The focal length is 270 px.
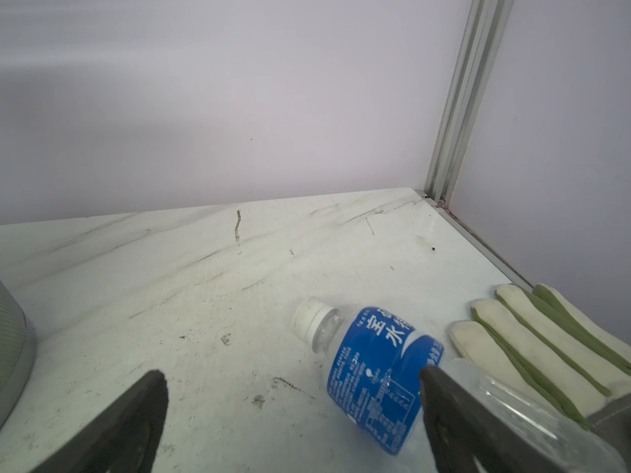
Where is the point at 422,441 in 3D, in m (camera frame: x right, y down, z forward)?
(0.065, 0.118, 0.175)

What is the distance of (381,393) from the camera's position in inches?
5.69

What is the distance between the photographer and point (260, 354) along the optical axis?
8.31 inches

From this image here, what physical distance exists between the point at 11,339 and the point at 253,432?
182 millimetres

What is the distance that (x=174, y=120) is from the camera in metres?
0.337

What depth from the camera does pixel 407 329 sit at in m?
0.164

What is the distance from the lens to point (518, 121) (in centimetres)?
33.8

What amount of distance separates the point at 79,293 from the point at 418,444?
12.42 inches

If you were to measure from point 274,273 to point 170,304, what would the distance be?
0.104 metres

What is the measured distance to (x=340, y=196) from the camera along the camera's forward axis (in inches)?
16.42

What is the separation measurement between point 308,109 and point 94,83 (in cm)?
26.8

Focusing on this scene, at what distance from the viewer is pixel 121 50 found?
0.285m

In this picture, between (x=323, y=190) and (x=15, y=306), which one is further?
(x=323, y=190)

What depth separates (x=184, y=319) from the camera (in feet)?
0.763

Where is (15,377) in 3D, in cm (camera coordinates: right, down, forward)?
(-21.2, 9.3, 17.1)

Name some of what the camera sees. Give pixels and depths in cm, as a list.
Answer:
- white-and-green glove (554, 348): 22.1 cm
- white-capped blue bottle (370, 369): 14.9 cm

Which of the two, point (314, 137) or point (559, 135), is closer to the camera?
point (559, 135)

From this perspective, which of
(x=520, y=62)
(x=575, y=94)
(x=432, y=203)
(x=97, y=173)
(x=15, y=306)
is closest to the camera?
(x=15, y=306)
